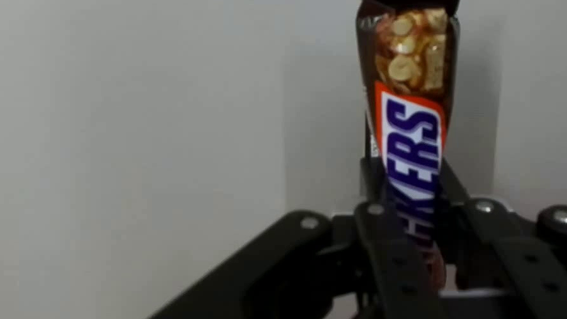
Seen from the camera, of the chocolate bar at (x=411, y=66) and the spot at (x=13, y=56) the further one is the spot at (x=13, y=56).
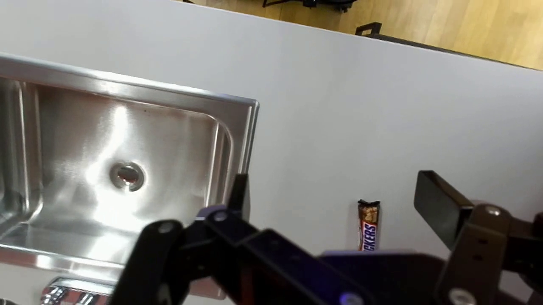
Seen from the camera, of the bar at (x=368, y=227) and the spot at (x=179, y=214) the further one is the spot at (x=179, y=214).
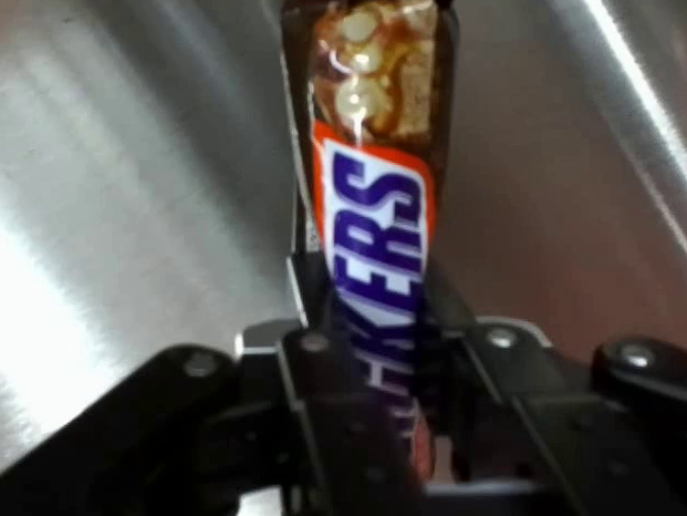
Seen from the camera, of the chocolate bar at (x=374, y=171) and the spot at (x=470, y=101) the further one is the spot at (x=470, y=101).
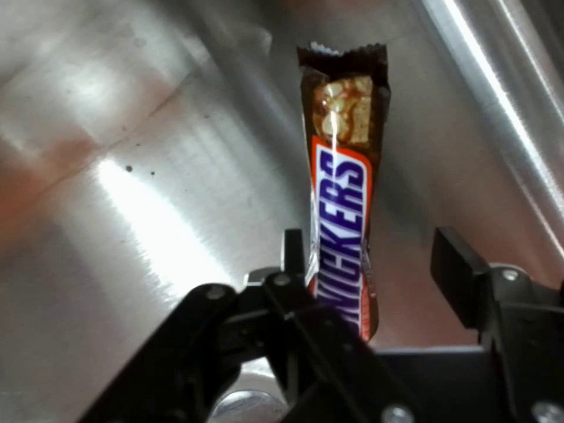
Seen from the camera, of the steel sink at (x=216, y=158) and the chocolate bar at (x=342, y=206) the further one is the steel sink.
